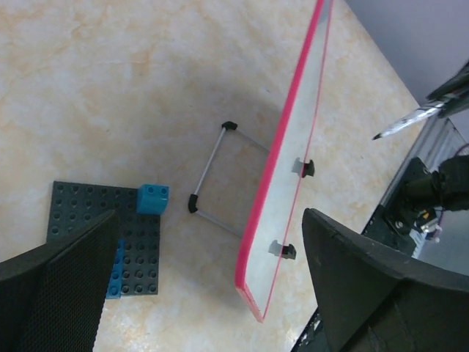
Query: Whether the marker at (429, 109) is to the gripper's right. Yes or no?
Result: yes
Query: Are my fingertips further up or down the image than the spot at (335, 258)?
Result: up
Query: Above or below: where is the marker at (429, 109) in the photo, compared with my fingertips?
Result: above
